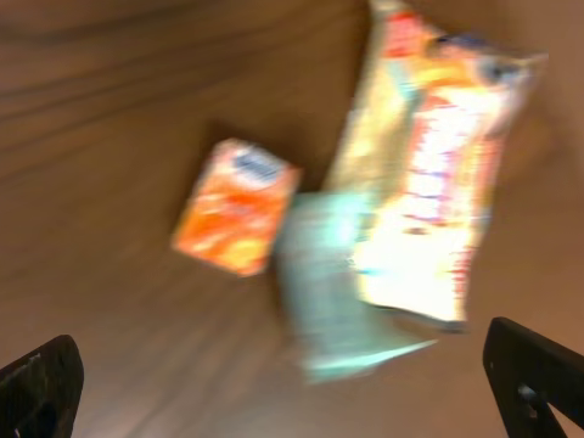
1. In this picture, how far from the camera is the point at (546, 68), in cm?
36.2
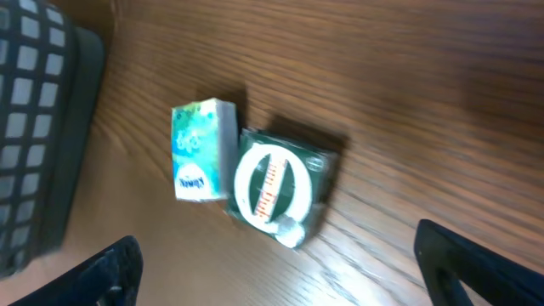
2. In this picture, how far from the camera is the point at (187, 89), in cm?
25.7
